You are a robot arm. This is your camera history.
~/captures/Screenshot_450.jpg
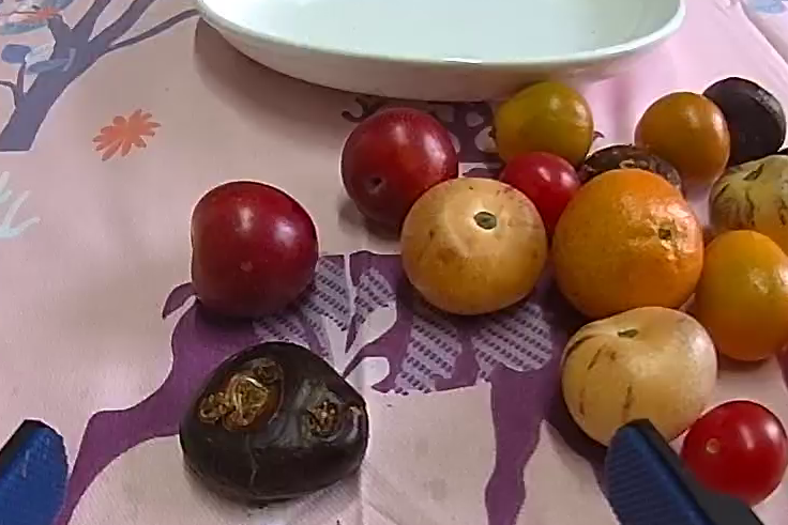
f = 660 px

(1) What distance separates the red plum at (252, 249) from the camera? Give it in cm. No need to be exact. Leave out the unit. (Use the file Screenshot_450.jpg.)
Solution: 19
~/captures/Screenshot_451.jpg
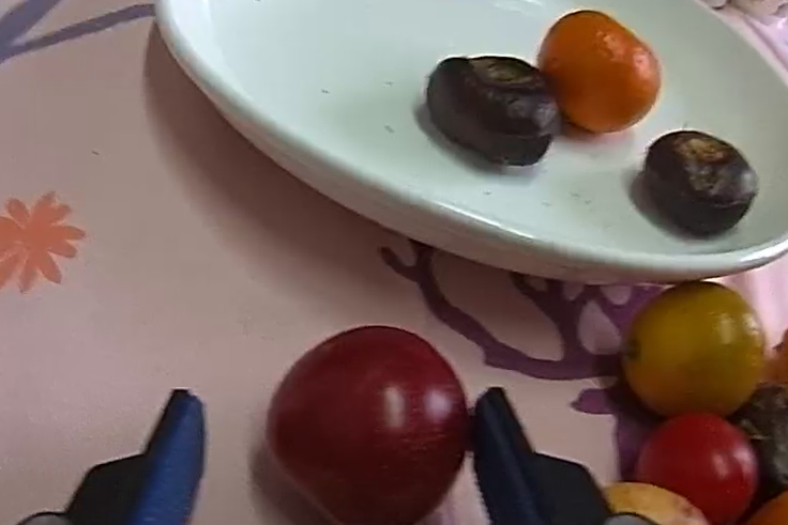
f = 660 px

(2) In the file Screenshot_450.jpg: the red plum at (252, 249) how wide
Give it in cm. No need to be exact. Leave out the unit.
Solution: 4
